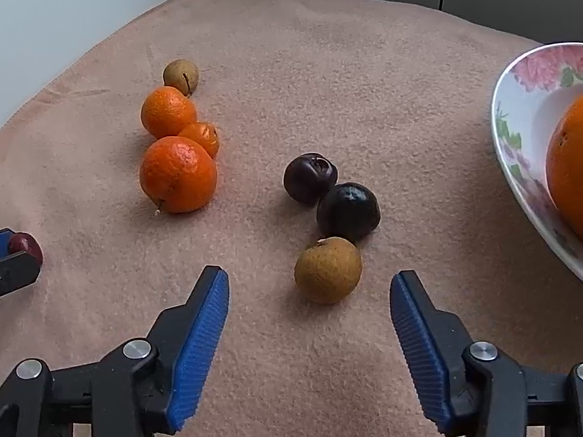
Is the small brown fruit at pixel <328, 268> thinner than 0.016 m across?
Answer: No
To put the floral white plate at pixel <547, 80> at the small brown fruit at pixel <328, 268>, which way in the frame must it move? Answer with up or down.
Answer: down
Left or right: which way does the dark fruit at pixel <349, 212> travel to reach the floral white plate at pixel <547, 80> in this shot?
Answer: right
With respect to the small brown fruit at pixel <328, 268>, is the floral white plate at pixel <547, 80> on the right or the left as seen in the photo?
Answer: right
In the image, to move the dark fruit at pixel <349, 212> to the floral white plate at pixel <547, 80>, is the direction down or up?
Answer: up
